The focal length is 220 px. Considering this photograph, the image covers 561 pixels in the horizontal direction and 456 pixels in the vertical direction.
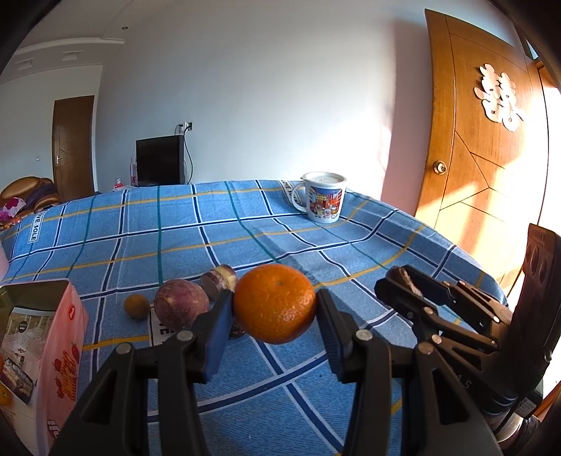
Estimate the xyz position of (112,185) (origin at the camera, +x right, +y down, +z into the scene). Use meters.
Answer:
(-2.521, -0.852, 2.566)

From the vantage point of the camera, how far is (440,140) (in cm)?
66.5

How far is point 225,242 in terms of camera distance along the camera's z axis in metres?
0.34

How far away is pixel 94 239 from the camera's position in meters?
0.28

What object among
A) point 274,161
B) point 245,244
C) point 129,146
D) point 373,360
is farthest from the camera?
point 129,146

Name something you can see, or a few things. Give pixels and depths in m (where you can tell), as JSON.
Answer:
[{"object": "purple round fruit", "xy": [181, 309], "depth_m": 0.152}, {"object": "wooden door", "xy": [491, 140]}, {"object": "blue checked tablecloth", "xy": [245, 225], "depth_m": 0.407}, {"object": "small yellow-brown fruit", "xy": [137, 306], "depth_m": 0.167}, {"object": "open pink tin box", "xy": [39, 351]}, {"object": "printed mug", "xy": [323, 202], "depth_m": 0.433}]

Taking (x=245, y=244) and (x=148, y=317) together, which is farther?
(x=245, y=244)

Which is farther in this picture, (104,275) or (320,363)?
(104,275)

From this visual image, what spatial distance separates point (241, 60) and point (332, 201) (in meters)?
1.36

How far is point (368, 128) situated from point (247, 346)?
3.740 feet

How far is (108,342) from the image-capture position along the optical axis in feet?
0.44

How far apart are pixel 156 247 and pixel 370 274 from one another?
32.5 centimetres

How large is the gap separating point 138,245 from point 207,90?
5.045 feet

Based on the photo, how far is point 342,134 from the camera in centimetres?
101.4

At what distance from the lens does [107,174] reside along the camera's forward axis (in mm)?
2590

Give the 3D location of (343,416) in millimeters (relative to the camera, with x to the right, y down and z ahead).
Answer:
(50, 128, 110)

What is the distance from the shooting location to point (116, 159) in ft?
7.54

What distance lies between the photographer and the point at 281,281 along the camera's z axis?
0.11 metres
